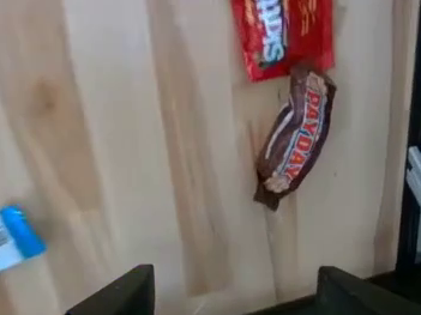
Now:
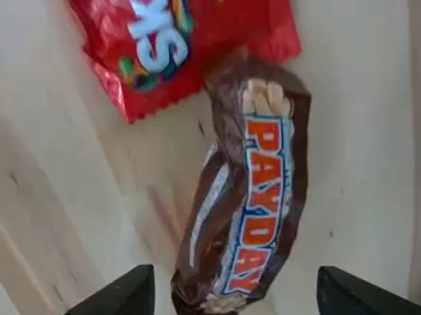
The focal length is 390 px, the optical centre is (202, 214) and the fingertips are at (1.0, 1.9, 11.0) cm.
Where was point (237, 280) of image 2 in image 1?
[288, 168]
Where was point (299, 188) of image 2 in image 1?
[325, 128]
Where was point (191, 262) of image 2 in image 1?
[267, 157]
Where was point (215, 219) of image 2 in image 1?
[284, 133]
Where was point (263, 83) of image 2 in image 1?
[316, 75]
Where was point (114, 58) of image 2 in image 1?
[253, 51]
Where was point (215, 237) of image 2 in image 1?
[283, 141]
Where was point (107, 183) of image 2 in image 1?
[230, 112]
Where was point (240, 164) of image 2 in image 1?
[300, 110]
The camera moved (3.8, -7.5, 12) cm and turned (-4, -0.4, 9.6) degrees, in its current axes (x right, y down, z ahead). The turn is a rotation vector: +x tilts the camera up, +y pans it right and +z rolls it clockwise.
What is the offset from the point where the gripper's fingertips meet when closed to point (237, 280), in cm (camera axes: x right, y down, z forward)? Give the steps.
Match in image 1: (288, 168)
Lens distortion: small
Without the rotation = (288, 168) rotated by (4, 0.4, -9.6) degrees = (281, 126)
Disparity in y = 126 - 280 = -154 px
Pixels from centre = 126 - 214 = -88 px
Depth = (focal length · move down - pixels from centre · move ahead) / disparity = (390 · (-7.5) - (-88) · 12) / (-154) = (-2925 - (-1056)) / (-154) = -1869 / (-154) = 12.1 cm
Right of the camera = (x - centre x) · depth / focal length = (237 - 202) · 12.1 / 390 = 1.1 cm
Down from the camera = (y - centre y) · depth / focal length = (280 - 214) · 12.1 / 390 = 2.0 cm
Offset = (right, down, depth) - fingertips = (1.1, 2.0, 12.1) - (1.0, 1.9, 11.0) = (0.1, 0.1, 1.1) cm
If I closed now, would that point be between the fingertips? maybe
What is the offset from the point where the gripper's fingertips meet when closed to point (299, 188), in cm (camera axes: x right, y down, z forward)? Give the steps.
Match in image 1: (325, 128)
Lens distortion: small
Without the rotation = (325, 128) rotated by (4, 0.4, -9.6) degrees = (312, 79)
Disparity in y = 79 - 188 = -109 px
Pixels from centre = 79 - 214 = -135 px
Depth = (focal length · move down - pixels from centre · move ahead) / disparity = (390 · (-7.5) - (-135) · 12) / (-109) = (-2925 - (-1620)) / (-109) = -1305 / (-109) = 12.0 cm
Right of the camera = (x - centre x) · depth / focal length = (299 - 202) · 12.0 / 390 = 3.0 cm
Down from the camera = (y - centre y) · depth / focal length = (188 - 214) · 12.0 / 390 = -0.8 cm
Offset = (right, down, depth) - fingertips = (3.0, -0.8, 12.0) - (1.0, 1.9, 11.0) = (2.0, -2.7, 1.0) cm
If I closed now, would that point be between the fingertips? no
